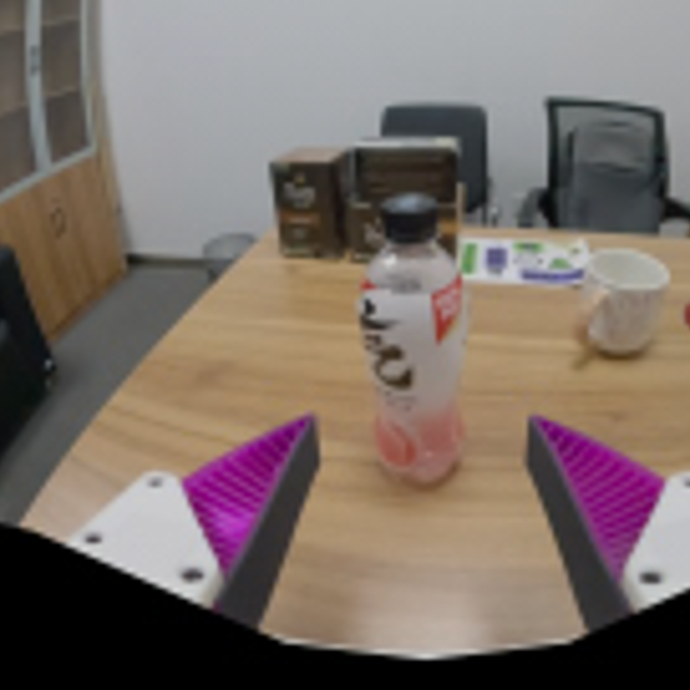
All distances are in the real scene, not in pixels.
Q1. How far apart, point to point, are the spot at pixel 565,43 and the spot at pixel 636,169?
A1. 66.2 cm

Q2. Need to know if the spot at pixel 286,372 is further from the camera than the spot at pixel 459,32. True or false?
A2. false

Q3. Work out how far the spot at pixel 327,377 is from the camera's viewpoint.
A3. 44.0 cm

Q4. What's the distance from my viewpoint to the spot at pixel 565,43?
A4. 122.2 cm

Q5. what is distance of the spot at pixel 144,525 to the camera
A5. 9.0 cm

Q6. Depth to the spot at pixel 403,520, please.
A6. 30.3 cm

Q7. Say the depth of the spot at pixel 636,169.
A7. 101.2 cm

